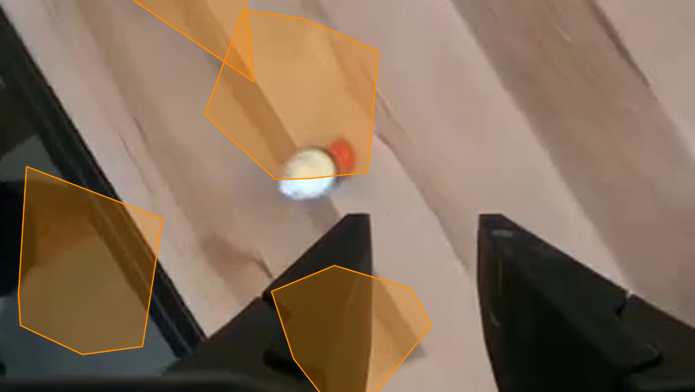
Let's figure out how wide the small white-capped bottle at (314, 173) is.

roughly 0.019 meters

